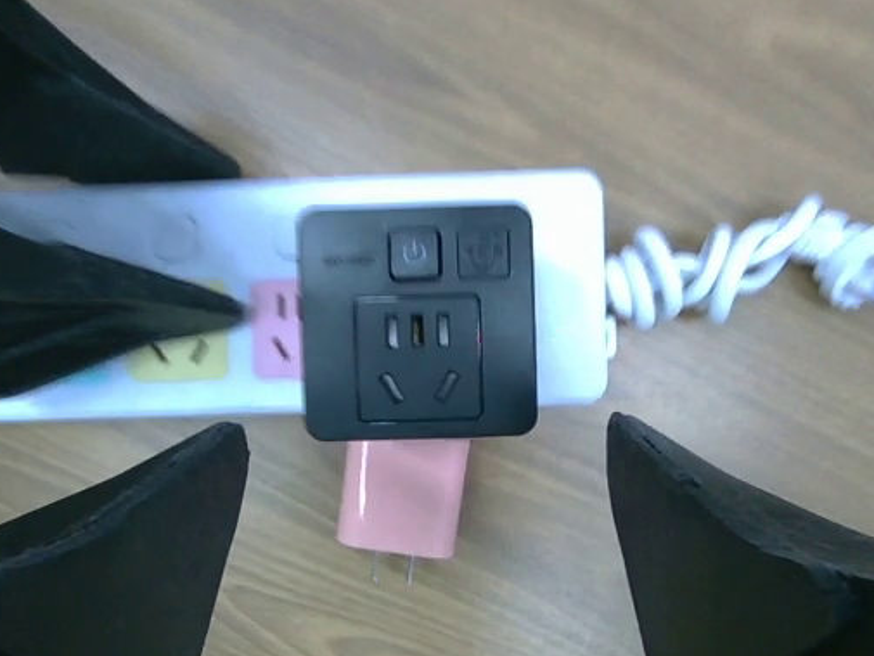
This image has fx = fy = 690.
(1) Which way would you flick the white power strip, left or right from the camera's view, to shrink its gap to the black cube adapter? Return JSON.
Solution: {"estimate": "right"}
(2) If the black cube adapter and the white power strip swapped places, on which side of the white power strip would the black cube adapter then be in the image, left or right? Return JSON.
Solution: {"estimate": "left"}
